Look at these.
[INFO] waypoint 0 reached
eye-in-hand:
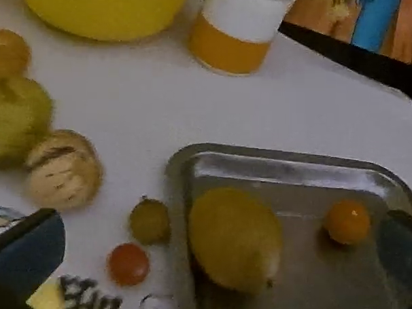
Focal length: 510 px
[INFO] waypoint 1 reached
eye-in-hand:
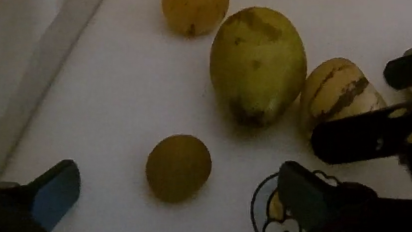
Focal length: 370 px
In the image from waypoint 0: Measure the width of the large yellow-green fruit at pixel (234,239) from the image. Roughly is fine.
Approx. 6 centimeters.

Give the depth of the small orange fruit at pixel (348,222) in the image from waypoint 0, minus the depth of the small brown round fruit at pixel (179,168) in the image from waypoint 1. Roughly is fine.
19 centimeters.

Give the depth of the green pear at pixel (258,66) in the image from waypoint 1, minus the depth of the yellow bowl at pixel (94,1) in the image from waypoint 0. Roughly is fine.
-25 centimeters.

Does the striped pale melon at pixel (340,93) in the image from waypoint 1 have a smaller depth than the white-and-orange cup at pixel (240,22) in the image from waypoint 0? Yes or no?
Yes.

